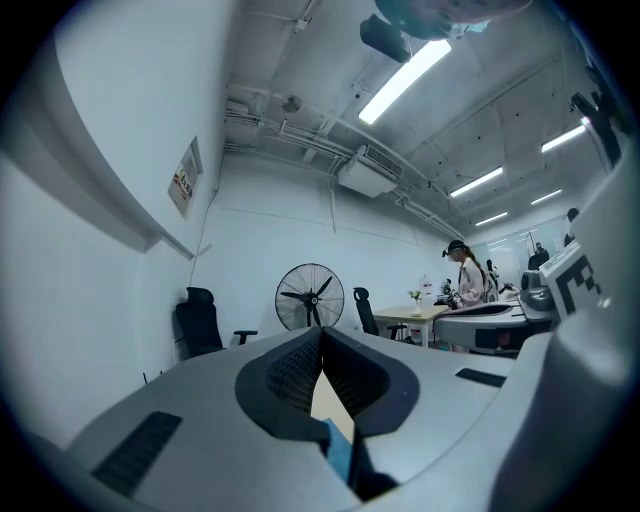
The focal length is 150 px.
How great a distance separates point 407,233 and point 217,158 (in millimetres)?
4181

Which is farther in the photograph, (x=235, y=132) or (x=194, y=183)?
(x=235, y=132)

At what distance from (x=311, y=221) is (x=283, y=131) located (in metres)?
1.362

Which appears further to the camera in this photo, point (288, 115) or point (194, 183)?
point (288, 115)

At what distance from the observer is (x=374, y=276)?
2608 mm

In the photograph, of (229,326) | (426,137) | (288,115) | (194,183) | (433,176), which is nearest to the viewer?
(194,183)

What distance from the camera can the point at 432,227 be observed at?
15.418ft

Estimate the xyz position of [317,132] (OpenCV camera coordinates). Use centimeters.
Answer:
(-2.6, -169.5, 185.0)

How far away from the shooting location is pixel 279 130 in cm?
166.5

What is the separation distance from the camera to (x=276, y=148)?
7.037 feet

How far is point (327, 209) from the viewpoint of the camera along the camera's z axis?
8.176 ft

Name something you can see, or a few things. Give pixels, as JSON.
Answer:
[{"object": "blue notebook", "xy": [340, 455]}]

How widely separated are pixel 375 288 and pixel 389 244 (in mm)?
1079

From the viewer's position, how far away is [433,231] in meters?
4.662

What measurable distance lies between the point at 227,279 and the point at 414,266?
3.849 m

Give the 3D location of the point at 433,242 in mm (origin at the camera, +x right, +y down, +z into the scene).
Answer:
(3905, -247, 4428)

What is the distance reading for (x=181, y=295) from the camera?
1.070m

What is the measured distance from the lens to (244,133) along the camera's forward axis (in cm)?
160.4
